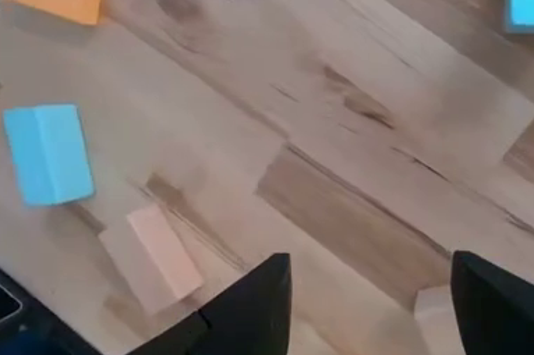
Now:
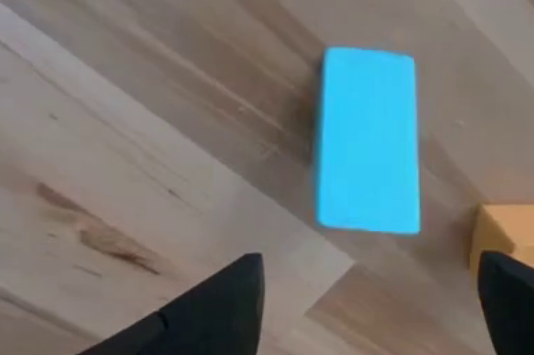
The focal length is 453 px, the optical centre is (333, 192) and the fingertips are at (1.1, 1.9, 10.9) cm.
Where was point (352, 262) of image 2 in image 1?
out of view
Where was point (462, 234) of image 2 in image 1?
out of view
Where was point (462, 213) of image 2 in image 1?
out of view
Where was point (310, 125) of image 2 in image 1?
out of view
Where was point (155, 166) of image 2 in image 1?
[398, 47]
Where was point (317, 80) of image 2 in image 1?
out of view
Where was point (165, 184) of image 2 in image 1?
[403, 59]
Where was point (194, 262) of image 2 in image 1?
[417, 117]
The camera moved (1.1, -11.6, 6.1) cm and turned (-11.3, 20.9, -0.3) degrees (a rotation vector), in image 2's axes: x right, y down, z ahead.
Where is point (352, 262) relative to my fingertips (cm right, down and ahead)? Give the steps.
Match in image 1: out of view, so can't triangulate
Estimated depth ≈ 18.1 cm
Right of the camera = (x - centre x) * depth / focal length = (352 - 333) * 18.1 / 453 = 0.8 cm
Down from the camera = (y - centre y) * depth / focal length = (262 - 192) * 18.1 / 453 = 2.8 cm
From the fingertips = (right, down, depth) - fingertips = (0.8, 2.8, 18.1) - (1.1, 1.9, 10.9) = (-0.3, 0.9, 7.2) cm
Between the fingers? no
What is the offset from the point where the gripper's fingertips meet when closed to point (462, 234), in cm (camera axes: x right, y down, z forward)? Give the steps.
Match in image 1: out of view, so can't triangulate
Estimated depth ≈ 17.8 cm
Right of the camera = (x - centre x) * depth / focal length = (462 - 333) * 17.8 / 453 = 5.1 cm
Down from the camera = (y - centre y) * depth / focal length = (234 - 192) * 17.8 / 453 = 1.7 cm
From the fingertips = (right, down, depth) - fingertips = (5.1, 1.7, 17.8) - (1.1, 1.9, 10.9) = (4.0, -0.2, 6.9) cm
Between the fingers? no
